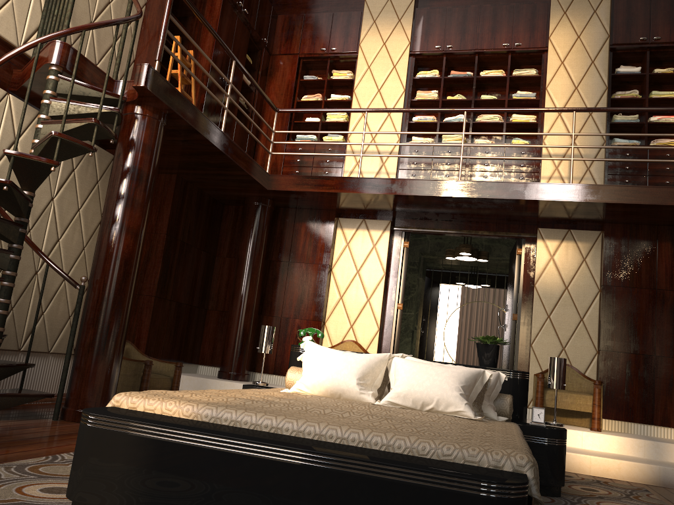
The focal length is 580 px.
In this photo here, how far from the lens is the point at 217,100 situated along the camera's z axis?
16.1 feet

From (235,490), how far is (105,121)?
3.02 meters

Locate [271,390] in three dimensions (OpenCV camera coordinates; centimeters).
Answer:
(-36, 76, 319)

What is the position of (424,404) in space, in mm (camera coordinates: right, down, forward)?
(437, 758, 2904)

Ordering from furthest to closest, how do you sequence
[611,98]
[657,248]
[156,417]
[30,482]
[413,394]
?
[611,98] → [657,248] → [413,394] → [30,482] → [156,417]

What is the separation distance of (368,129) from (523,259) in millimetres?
2217

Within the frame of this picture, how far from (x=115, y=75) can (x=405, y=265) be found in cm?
344

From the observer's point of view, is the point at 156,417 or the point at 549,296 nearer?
the point at 156,417

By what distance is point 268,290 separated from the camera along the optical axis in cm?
638

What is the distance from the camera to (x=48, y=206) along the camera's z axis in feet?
14.8

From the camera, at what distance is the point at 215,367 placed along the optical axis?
20.9 ft

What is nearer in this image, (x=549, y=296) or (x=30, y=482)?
(x=30, y=482)

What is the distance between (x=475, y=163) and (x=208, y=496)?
5192 millimetres

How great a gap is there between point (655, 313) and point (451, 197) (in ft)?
7.03

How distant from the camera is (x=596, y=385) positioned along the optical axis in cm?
496

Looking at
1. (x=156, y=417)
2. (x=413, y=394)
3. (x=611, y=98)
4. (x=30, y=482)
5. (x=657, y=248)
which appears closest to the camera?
(x=156, y=417)

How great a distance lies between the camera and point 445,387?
2.90m

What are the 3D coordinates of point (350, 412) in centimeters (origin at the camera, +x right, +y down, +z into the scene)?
(5, 60, 220)

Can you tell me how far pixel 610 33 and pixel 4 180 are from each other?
19.3 ft

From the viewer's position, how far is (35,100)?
4.31m

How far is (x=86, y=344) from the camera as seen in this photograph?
385 cm

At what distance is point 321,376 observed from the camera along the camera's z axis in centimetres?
308

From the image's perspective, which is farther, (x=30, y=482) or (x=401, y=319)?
(x=401, y=319)
